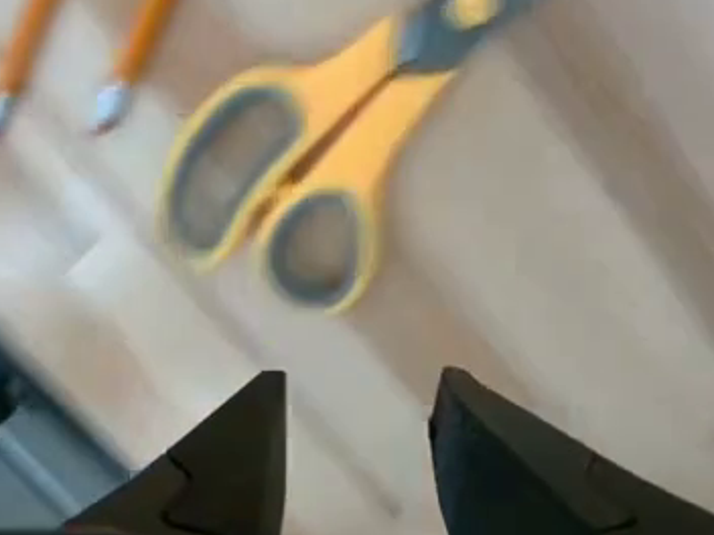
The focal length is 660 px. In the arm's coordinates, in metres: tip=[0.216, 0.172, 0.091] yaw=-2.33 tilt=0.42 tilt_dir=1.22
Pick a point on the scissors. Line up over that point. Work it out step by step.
Scissors: at (293, 183)
Spot straight below the gripper: (468, 185)
Error right in the image: about -0.054 m
Error up in the image: about -0.007 m
Image right, in the arm's axes = (cos(yaw), sin(yaw)) = (cos(-2.33), sin(-2.33)) = (-0.688, -0.725)
Image up, in the arm's axes = (-sin(yaw), cos(yaw)) = (0.725, -0.688)
Move = error right * image right + error up * image up = -0.054 * (-0.688, -0.725) + (-0.007) * (0.725, -0.688) = (0.032, 0.044) m
Target = tip + move = (0.216, 0.172) + (0.032, 0.044) = (0.248, 0.216) m
Distance to move = sqrt(0.032^2 + 0.044^2) = 0.054 m
Lined up already (within 0.02 m)? 0.054 >= 0.02, so no
